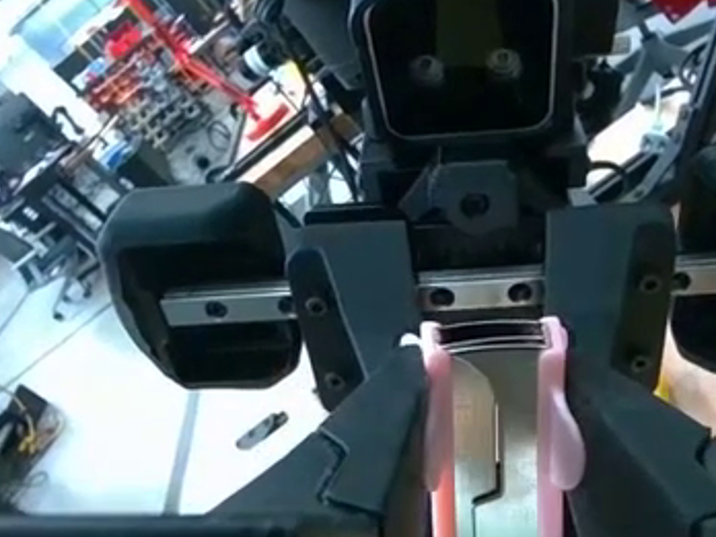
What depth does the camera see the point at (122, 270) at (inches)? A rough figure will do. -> About 7 in.
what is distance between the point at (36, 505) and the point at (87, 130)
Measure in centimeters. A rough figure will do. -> It comes to 262 cm.
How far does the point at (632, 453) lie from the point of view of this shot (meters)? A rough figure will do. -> 0.07 m or so.
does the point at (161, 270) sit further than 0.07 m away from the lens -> yes
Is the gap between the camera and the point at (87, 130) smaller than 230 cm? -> no
